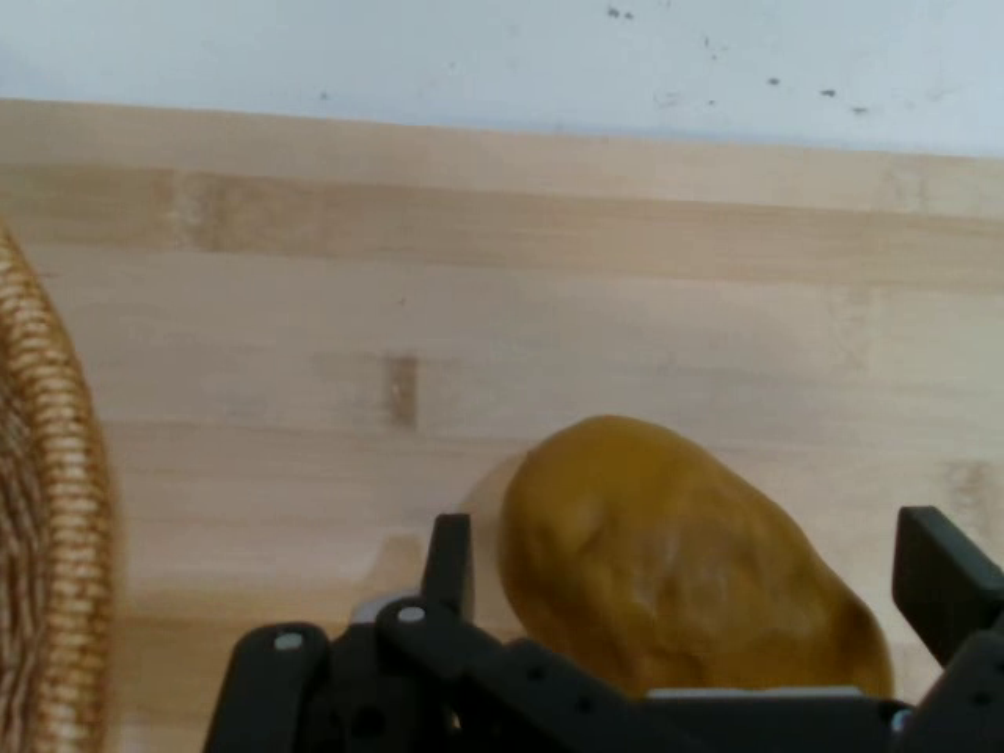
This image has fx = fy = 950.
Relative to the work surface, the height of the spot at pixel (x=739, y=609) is 6 cm.
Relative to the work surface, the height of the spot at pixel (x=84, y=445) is 8 cm.
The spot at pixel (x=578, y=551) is 5 cm above the work surface.
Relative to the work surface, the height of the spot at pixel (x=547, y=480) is 5 cm.
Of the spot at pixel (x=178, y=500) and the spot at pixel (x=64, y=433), the spot at pixel (x=64, y=433) is higher.
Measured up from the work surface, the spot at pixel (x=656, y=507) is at 5 cm.
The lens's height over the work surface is 24 cm.
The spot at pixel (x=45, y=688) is 8 cm above the work surface.
